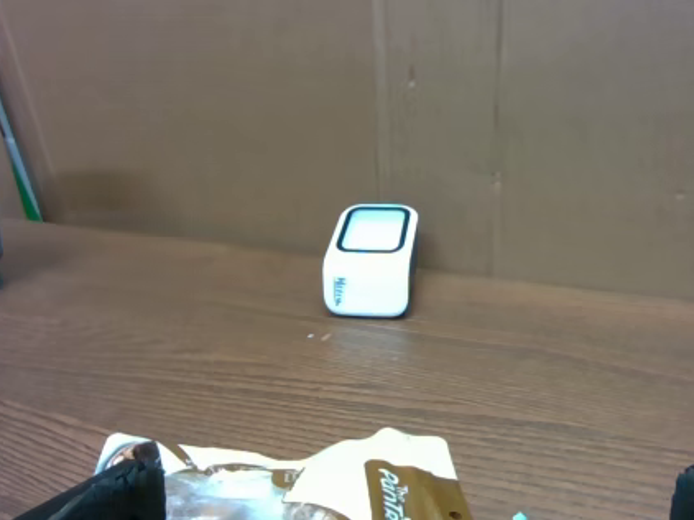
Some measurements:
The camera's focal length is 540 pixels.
Straight-line range from the fingertips to the snack bag near 342,510: 0.218 meters.
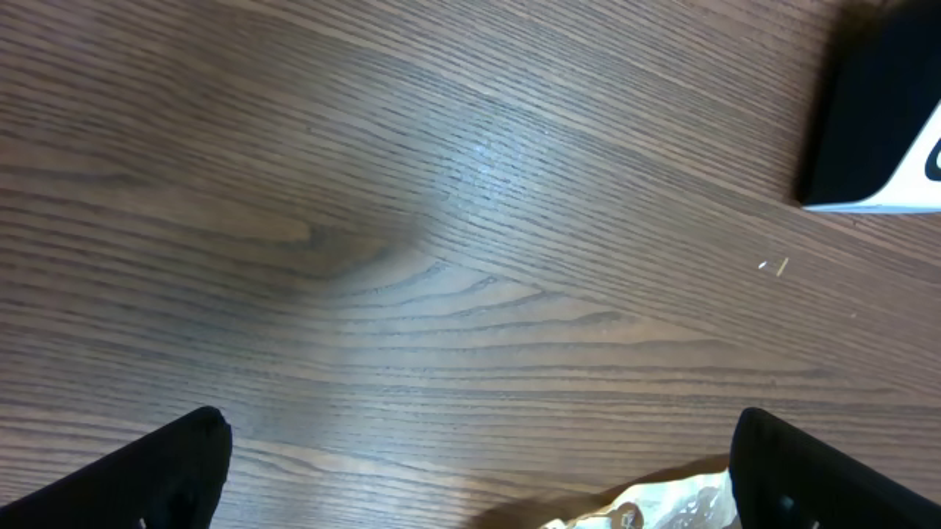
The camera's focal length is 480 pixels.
Straight-line range from the fingertips to the pouch near 646,506: 0.306 meters.
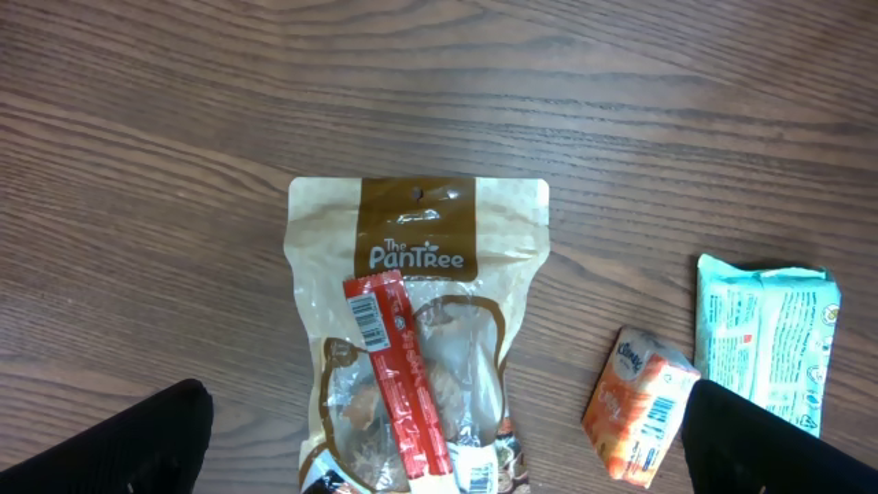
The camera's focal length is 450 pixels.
Straight-line range from the fingertips to the PanTree pouch near 468,347: 0.172 meters.
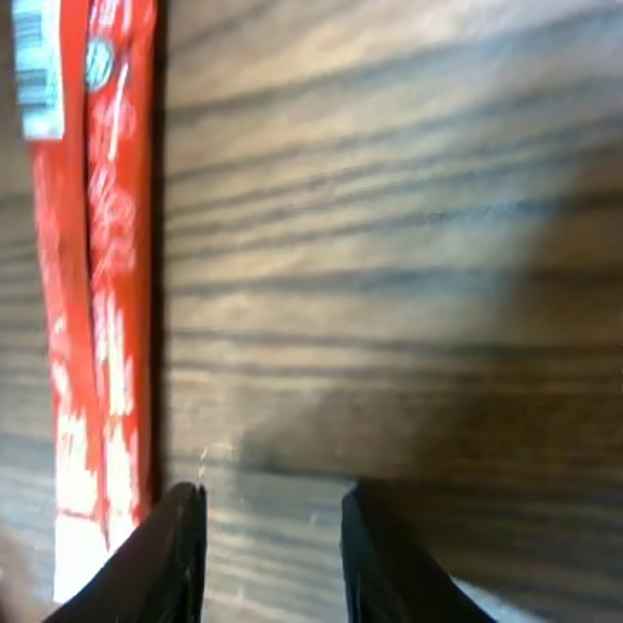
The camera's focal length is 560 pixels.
Straight-line range from the fingertips to the packet near 99,260: 0.057 meters.
